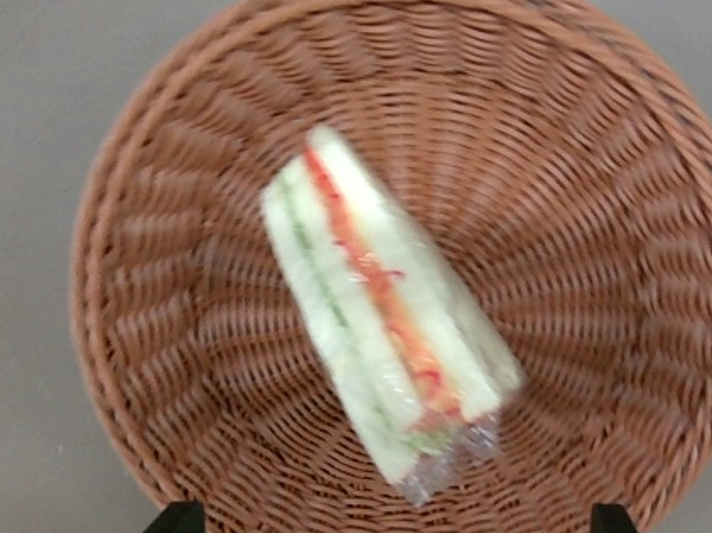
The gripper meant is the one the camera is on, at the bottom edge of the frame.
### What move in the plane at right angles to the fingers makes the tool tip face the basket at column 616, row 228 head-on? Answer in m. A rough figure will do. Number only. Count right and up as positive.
[+0.09, +0.06]

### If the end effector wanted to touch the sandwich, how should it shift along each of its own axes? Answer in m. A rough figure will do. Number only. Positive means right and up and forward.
[-0.01, +0.03, +0.07]

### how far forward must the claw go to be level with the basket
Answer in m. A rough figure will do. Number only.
0.16

